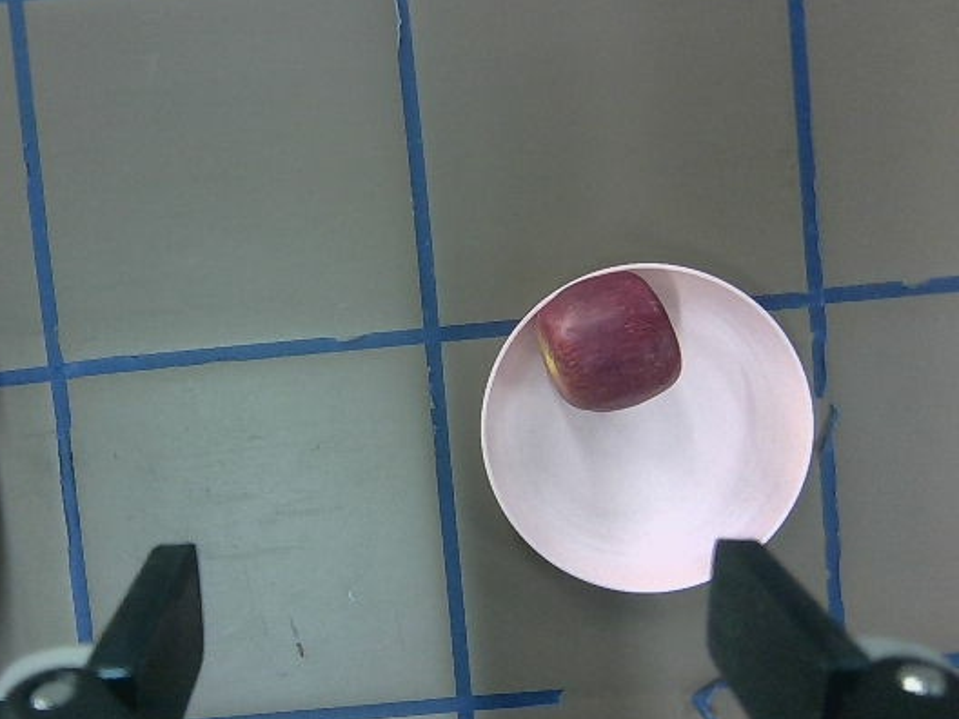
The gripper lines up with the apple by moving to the right.
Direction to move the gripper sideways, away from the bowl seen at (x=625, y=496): left.
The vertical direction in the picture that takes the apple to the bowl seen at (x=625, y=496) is down.
